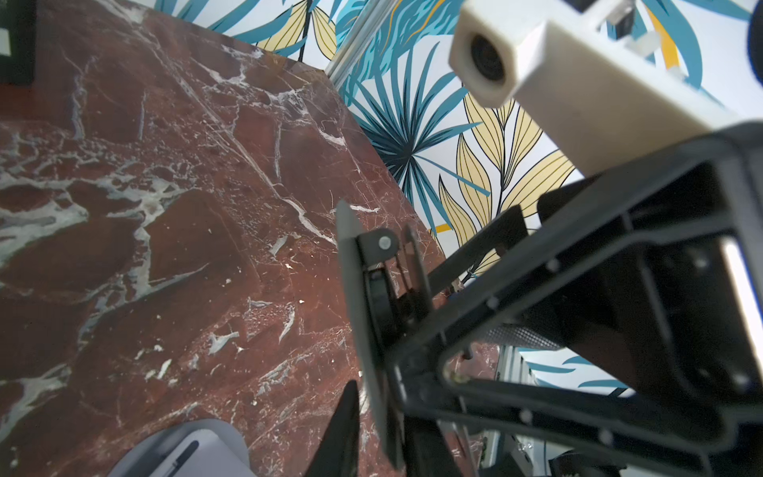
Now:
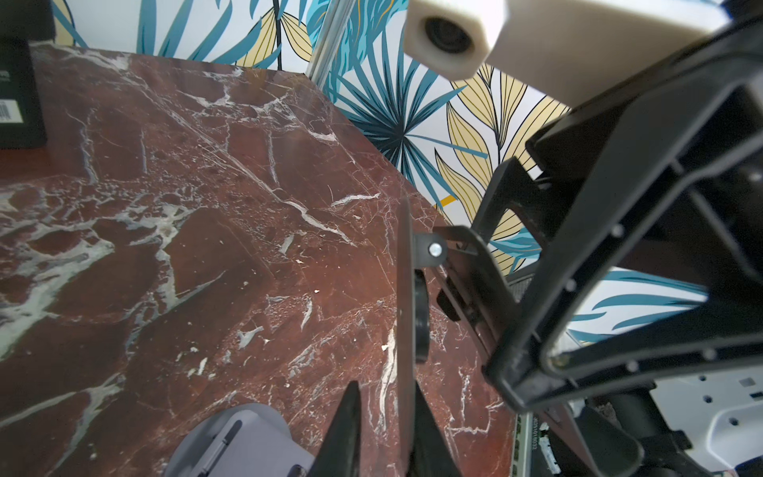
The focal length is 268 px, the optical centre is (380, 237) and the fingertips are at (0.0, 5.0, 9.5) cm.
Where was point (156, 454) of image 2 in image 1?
[90, 469]
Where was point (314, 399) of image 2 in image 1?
[281, 423]
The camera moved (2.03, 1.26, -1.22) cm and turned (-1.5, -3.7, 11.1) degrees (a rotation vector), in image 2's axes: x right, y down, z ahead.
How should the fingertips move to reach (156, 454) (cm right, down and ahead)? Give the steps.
Same point in image 1: (90, 469)
Lens distortion: small
Corrected for the turn = (90, 469) rotated by (1.5, 3.7, -11.1) degrees = (175, 490)
Disparity in y = 490 − 454 = 36 px
Pixels from centre = 490 − 237 = 253 px
Depth = (focal length × move down − pixels from centre × move ahead) / disparity = (268 × 1.26 − 253 × (-1.22)) / 36 = (337.68 − (-308.66)) / 36 = 646.34 / 36 = 18.0 cm
Right of the camera ≈ -15.1 cm
Down from the camera ≈ 13.7 cm
Offset = (right, down, depth) − fingertips = (-15.1, 13.7, 18.0) − (0.0, 5.0, 9.5) = (-15.1, 8.7, 8.5) cm
Would the fingertips close on that exact spot? no
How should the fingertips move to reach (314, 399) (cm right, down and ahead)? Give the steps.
Same point in image 1: (281, 423)
Lens distortion: small, but non-square pixels can throw off triangulation
Depth by eye ≈ 24.4 cm
Right of the camera ≈ -6.0 cm
Down from the camera ≈ 13.8 cm
Offset = (right, down, depth) − fingertips = (-6.0, 13.8, 24.4) − (0.0, 5.0, 9.5) = (-6.0, 8.8, 14.9) cm
Would the fingertips close on that exact spot? no
